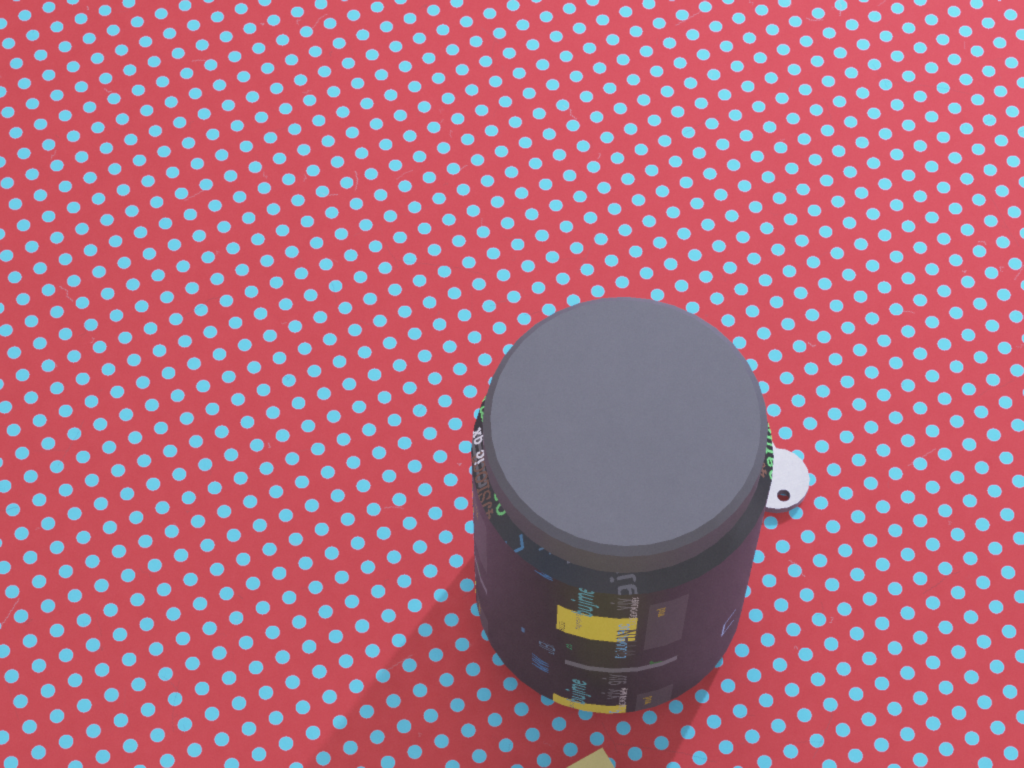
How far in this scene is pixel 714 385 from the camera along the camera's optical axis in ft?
2.136

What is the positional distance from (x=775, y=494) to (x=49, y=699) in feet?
0.716

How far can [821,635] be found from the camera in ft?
2.460

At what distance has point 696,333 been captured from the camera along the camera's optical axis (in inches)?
25.88

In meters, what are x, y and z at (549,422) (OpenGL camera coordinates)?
(0.009, -0.010, -0.647)

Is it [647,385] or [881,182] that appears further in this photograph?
[881,182]

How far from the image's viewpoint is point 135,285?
798mm

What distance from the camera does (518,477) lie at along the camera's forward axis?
640 millimetres

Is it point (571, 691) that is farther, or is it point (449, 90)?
point (449, 90)

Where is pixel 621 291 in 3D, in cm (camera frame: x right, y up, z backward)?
(3.4, 2.8, -79.8)

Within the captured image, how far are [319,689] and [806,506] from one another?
153 millimetres

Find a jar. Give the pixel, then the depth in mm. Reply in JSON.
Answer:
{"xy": [617, 502], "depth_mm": 637}

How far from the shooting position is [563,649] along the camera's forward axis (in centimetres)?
69.3

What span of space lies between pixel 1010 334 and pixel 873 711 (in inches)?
5.10

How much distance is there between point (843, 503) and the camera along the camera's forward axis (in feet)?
2.518

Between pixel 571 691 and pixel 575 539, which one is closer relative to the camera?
pixel 575 539

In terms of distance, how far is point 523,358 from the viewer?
654 mm

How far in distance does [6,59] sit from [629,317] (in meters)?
0.273
